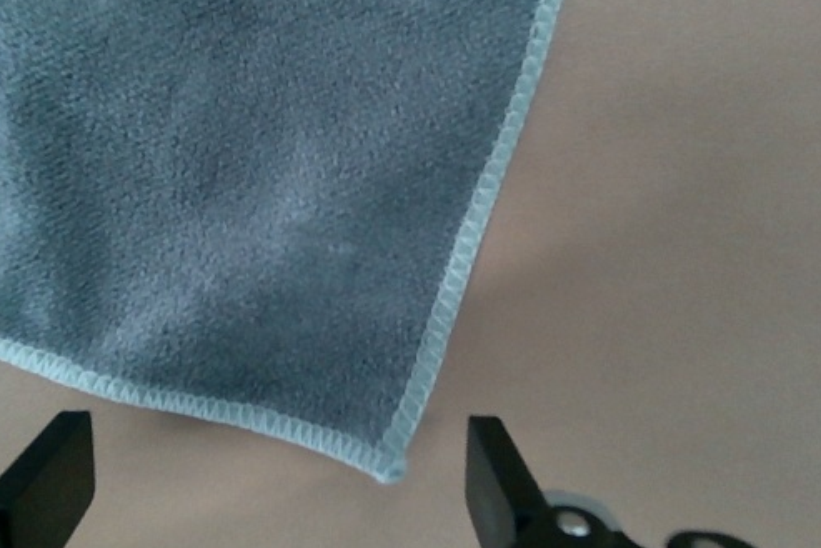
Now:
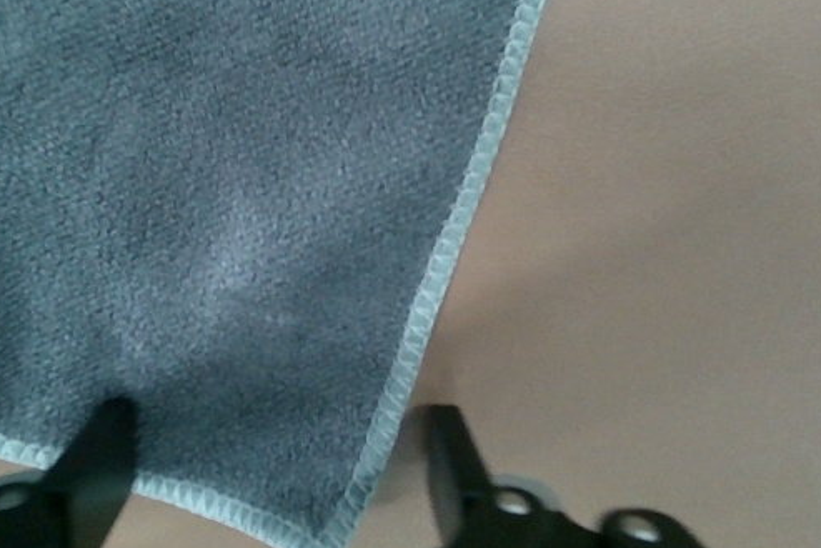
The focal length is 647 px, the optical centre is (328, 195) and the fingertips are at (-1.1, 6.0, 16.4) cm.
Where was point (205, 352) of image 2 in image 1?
[273, 281]
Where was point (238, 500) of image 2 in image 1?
[298, 418]
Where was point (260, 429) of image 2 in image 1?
[316, 352]
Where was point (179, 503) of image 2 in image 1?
[242, 425]
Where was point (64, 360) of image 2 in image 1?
[138, 295]
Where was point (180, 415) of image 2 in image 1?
[245, 341]
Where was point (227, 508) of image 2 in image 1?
[288, 426]
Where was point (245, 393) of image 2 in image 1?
[304, 319]
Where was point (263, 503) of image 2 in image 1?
[322, 420]
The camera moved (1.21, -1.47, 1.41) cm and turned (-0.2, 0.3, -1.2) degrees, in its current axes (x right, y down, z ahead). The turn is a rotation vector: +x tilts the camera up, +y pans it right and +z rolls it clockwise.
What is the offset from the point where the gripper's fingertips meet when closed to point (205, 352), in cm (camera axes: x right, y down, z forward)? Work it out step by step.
Match in image 1: (273, 281)
Lens distortion: small
With the camera's turn undone = (273, 281) rotated by (0.2, -0.3, 1.2) degrees = (268, 278)
Parallax in y = 278 - 352 = -74 px
Pixels from centre = 278 - 195 = 83 px
Depth = (focal length * move down - pixels from centre * move ahead) / parallax = (647 * (-1.47) - 83 * 1.41) / (-74) = (-951.09 - 117.03) / (-74) = -1068.12 / (-74) = 14.4 cm
Right of the camera = (x - centre x) * depth / focal length = (205 - 328) * 14.4 / 647 = -2.7 cm
Down from the camera = (y - centre y) * depth / focal length = (352 - 195) * 14.4 / 647 = 3.5 cm
From the fingertips = (right, down, depth) - fingertips = (-2.7, 3.5, 14.4) - (-1.1, 6.0, 16.4) = (-1.6, -2.5, -2.0) cm
Between the fingers? no
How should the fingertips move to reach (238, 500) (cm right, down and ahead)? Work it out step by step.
Match in image 1: (298, 418)
Lens distortion: small
With the camera's turn undone = (298, 418) rotated by (0.2, -0.3, 1.2) degrees = (290, 415)
Parallax in y = 415 - 500 = -85 px
Pixels from centre = 415 - 195 = 220 px
Depth = (focal length * move down - pixels from centre * move ahead) / parallax = (647 * (-1.47) - 220 * 1.41) / (-85) = (-951.09 - 310.2) / (-85) = -1261.29 / (-85) = 14.8 cm
Right of the camera = (x - centre x) * depth / focal length = (238 - 328) * 14.8 / 647 = -2.1 cm
Down from the camera = (y - centre y) * depth / focal length = (500 - 195) * 14.8 / 647 = 7.0 cm
From the fingertips = (right, down, depth) - fingertips = (-2.1, 7.0, 14.8) - (-1.1, 6.0, 16.4) = (-1.0, 1.0, -1.6) cm
Between the fingers? yes
